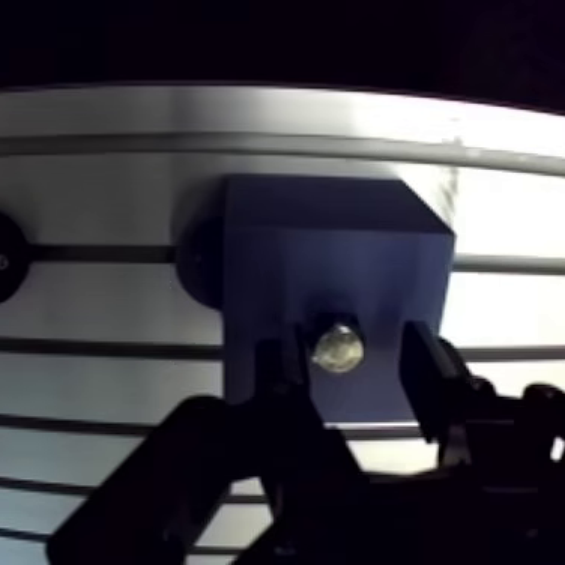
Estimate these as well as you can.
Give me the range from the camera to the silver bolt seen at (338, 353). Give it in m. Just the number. 0.180
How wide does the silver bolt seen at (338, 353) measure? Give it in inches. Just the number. 0.6
